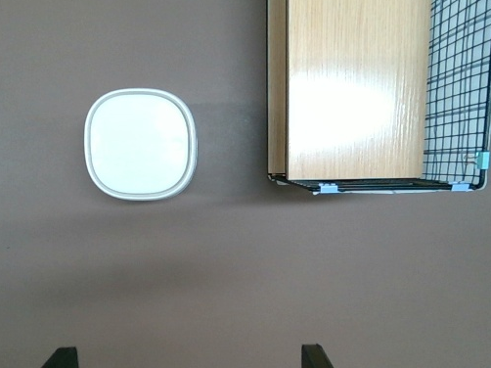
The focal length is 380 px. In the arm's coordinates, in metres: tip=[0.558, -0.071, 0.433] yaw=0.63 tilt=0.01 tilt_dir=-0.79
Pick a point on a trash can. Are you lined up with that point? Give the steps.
Trash can: pixel (140, 143)
Spot straight below the gripper: (212, 208)
Error right in the image: about -0.080 m
Error up in the image: about 0.096 m
Image right, in the arm's axes = (cos(yaw), sin(yaw)) = (cos(0.63), sin(0.63)) = (0.808, 0.589)
Image up, in the arm's axes = (-sin(yaw), cos(yaw)) = (-0.589, 0.808)
Move = error right * image right + error up * image up = -0.080 * (0.808, 0.589) + 0.096 * (-0.589, 0.808) = (-0.121, 0.030) m
New position = tip + move = (0.558, -0.071) + (-0.121, 0.030) = (0.437, -0.041) m
Length of the move = sqrt((-0.121)^2 + 0.030^2) = 0.125 m
Lined up (within 0.02 m)? 0.125 >= 0.02, so no
